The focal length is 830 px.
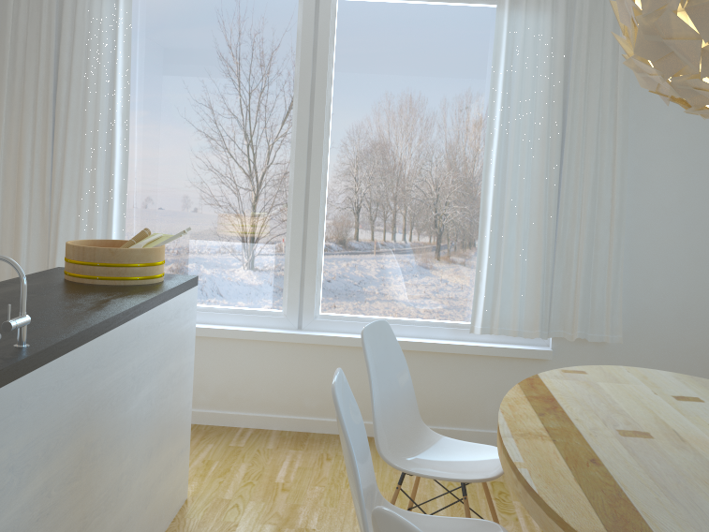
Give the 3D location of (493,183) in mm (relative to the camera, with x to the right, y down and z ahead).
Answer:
(727, -435, 4332)

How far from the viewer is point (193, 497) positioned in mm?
3596

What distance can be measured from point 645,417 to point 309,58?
2726 mm

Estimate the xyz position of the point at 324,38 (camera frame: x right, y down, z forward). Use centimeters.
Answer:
(-16, -123, 443)

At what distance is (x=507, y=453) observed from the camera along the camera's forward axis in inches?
84.2

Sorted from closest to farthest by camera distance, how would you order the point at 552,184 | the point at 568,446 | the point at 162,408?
1. the point at 568,446
2. the point at 162,408
3. the point at 552,184

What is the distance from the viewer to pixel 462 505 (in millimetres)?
3686

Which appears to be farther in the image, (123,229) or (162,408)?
(123,229)

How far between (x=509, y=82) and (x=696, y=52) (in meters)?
2.47

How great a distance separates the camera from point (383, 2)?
4.43 meters

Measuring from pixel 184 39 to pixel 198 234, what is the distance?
3.54 ft

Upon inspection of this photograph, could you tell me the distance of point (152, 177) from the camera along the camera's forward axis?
4588mm

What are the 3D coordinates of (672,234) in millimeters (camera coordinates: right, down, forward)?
(1685, -167, 4388)

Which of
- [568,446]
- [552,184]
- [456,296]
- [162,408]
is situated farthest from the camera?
[456,296]

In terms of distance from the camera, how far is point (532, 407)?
2.56 metres

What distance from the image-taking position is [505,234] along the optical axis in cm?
433

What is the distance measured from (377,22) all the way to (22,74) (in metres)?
1.94

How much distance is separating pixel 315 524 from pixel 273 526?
169 mm

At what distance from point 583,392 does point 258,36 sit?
107 inches

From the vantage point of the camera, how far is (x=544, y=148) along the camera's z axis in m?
4.27

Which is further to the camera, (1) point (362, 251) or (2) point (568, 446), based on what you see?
(1) point (362, 251)

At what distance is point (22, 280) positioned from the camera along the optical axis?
1.97 meters

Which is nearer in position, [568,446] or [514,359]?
[568,446]
